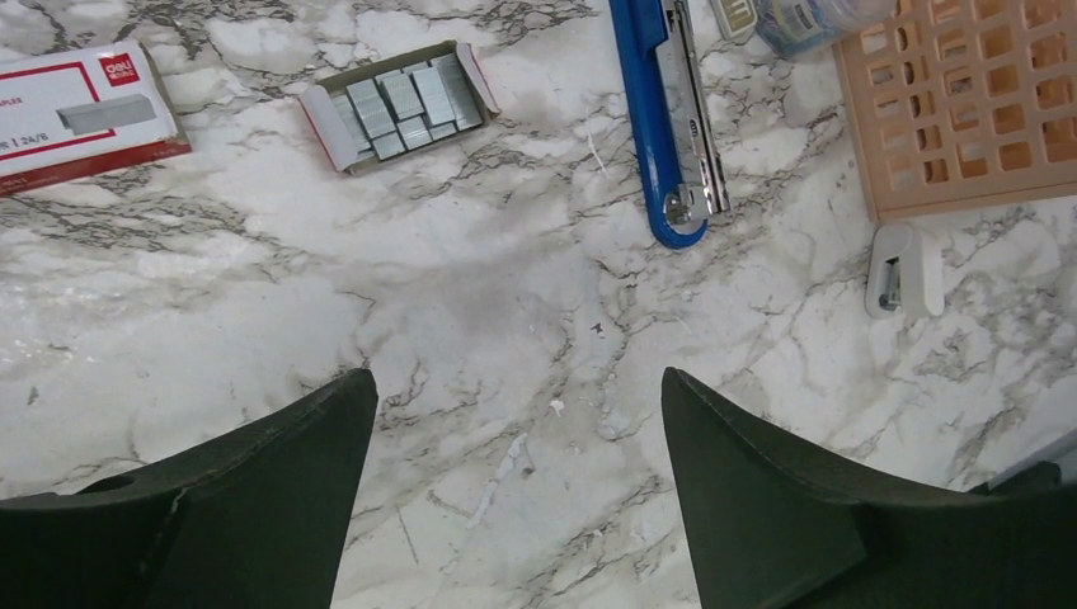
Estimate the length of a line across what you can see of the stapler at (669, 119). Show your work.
Physical span ≈ 3.9 cm
Edge pixels: (633, 126), (706, 113)
Apparent span = √((706 - 633)² + (126 - 113)²) = 74 px
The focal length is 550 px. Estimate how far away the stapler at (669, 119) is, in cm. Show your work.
Distance from the camera = focal length · physical span / apparent span = 550 · 3.9 / 74 = 29.0 cm
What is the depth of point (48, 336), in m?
0.20
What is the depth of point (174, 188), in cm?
21.9
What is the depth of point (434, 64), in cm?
25.1
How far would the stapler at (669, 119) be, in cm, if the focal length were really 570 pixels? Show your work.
Distance from the camera = focal length · physical span / apparent span = 570 · 3.9 / 74 = 30.0 cm
